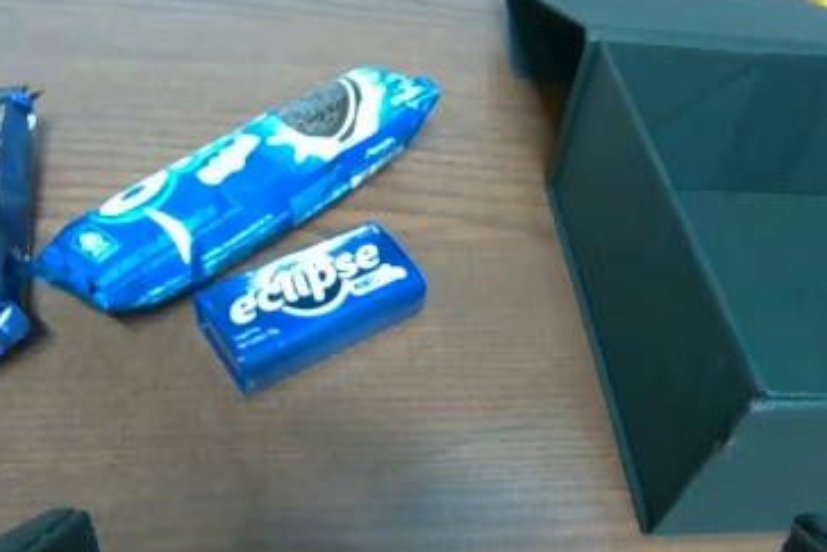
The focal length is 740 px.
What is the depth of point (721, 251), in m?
0.34
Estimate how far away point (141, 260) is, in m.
0.25
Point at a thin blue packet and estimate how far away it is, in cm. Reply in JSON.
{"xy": [248, 187], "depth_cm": 28.1}
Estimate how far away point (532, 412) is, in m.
0.27
